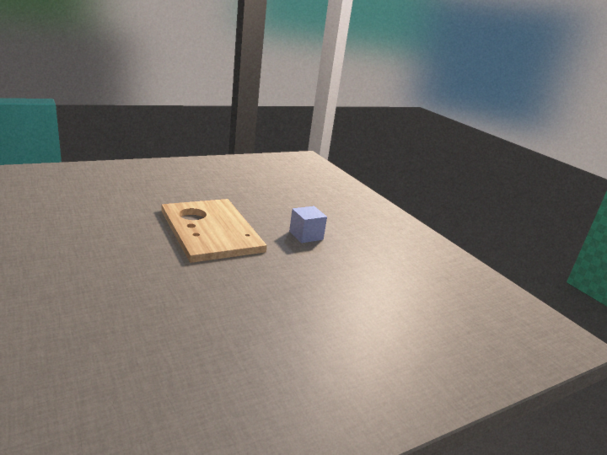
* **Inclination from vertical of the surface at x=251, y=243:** 88°
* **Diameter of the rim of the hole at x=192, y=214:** 4.2cm
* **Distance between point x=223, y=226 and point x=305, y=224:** 12.2cm
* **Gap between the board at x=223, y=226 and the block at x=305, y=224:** 6.1cm
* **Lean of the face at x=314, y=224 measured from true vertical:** 0°
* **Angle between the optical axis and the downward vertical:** 64°
